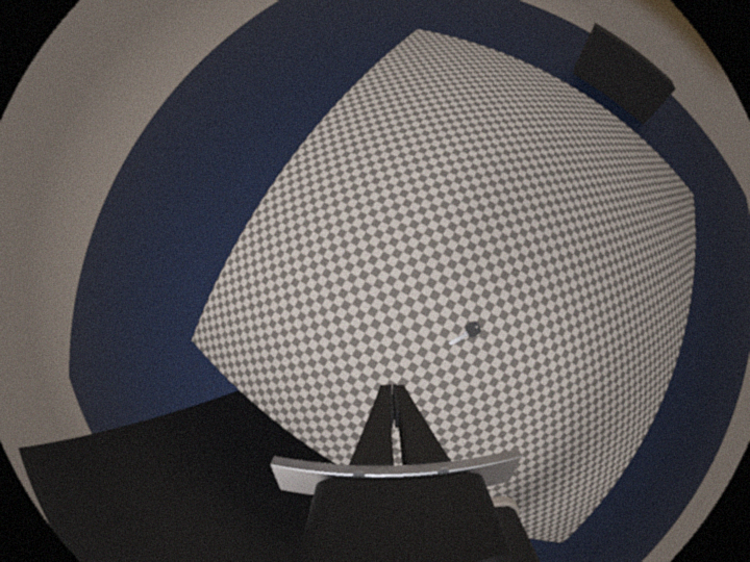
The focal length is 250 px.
Ignoring sideways offset, the spot at pixel (x=417, y=171) is ahead of the fingertips along the gripper's pointing direction by 0.249 metres.
Ignoring sideways offset, the key is ahead of the fingertips along the gripper's pointing direction by 0.162 metres.
Ignoring sideways offset, the spot at pixel (x=482, y=411) is ahead of the fingertips along the gripper's pointing direction by 0.126 metres.
Ignoring sideways offset, the spot at pixel (x=355, y=369) is ahead of the fingertips along the gripper's pointing direction by 0.171 metres.
To aim the arm at the spot at pixel (x=482, y=411), jog it 0.140 metres right and 0.134 metres down.
